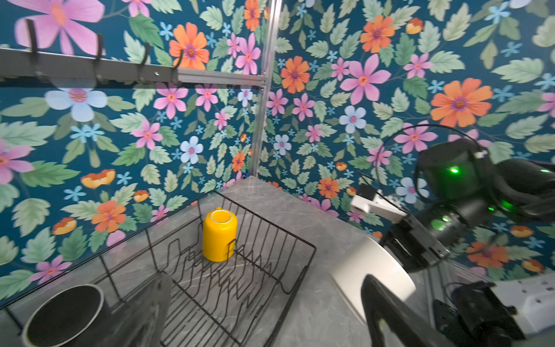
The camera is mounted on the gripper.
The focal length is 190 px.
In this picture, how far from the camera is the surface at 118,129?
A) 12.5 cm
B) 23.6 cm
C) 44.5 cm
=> C)
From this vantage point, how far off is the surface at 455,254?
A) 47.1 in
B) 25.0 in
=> B)
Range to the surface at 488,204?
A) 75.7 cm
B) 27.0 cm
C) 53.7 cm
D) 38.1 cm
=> B)
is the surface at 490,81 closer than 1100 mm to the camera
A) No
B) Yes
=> B)
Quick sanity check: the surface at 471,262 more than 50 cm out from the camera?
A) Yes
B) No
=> A)
